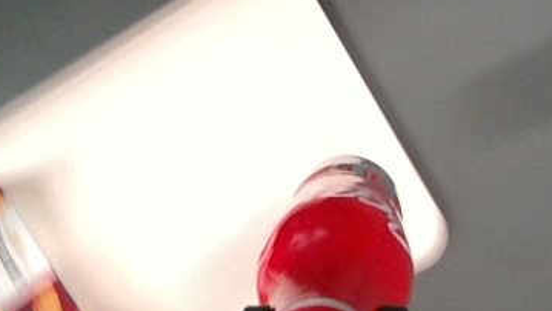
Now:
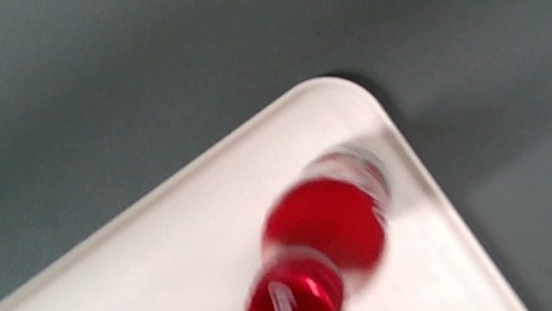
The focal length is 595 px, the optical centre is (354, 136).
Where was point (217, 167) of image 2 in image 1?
[180, 14]
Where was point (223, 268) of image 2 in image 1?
[181, 96]
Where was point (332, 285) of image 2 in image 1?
moved
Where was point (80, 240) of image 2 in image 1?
[69, 64]
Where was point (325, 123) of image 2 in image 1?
out of view
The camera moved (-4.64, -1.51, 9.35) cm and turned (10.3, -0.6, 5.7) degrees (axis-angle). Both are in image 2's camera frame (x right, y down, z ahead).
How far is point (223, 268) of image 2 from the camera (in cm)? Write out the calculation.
Same point in image 1: (181, 96)
Lens distortion: small
Without the rotation = (181, 96) rotated by (-10.3, 0.6, -5.7) degrees = (189, 220)
Parallax in y = 220 − 268 = -48 px
Pixels from centre = 220 − 136 = 84 px
Depth = (focal length × move down − pixels from centre × move ahead) ÷ parallax = (595 × (-1.51) − 84 × 9.35) ÷ (-48) = (-898.45 − 785.4) ÷ (-48) = -1683.85 ÷ (-48) = 35.1 cm
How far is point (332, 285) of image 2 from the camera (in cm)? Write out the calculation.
Same point in image 1: it moved, so can't triangulate
Estimated depth ≈ 17.2 cm
